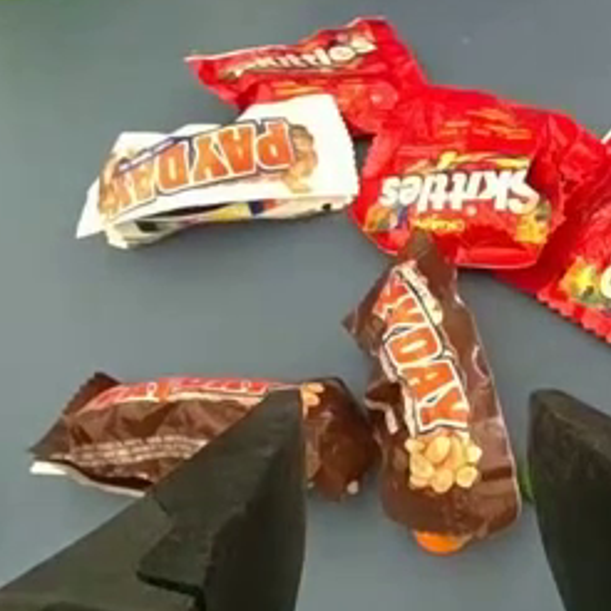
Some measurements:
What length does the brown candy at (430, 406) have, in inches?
It's about 3 inches long.

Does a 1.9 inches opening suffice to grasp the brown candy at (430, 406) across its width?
yes

